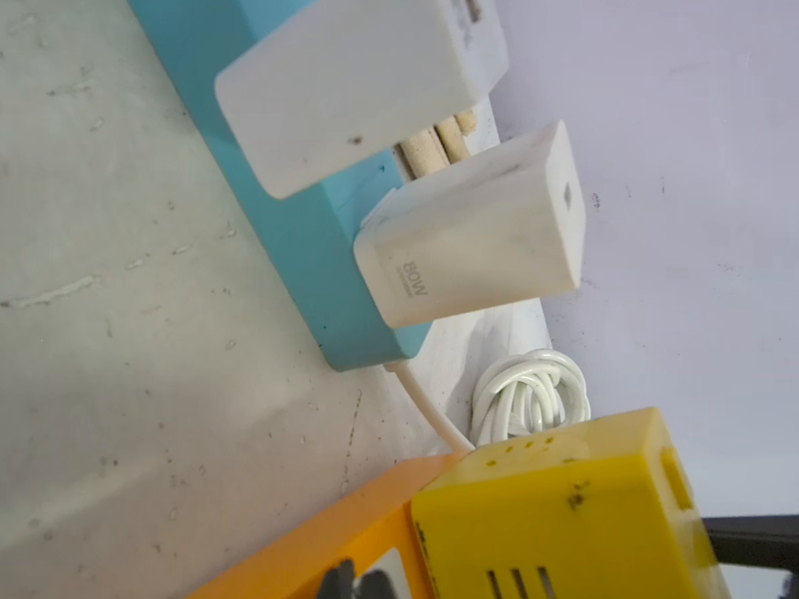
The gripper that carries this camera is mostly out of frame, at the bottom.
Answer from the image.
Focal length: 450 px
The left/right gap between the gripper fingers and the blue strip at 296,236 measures 1.9 centimetres left.
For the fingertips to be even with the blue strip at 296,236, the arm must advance 7.6 centimetres.
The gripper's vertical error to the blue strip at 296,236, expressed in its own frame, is 5.2 centimetres up.
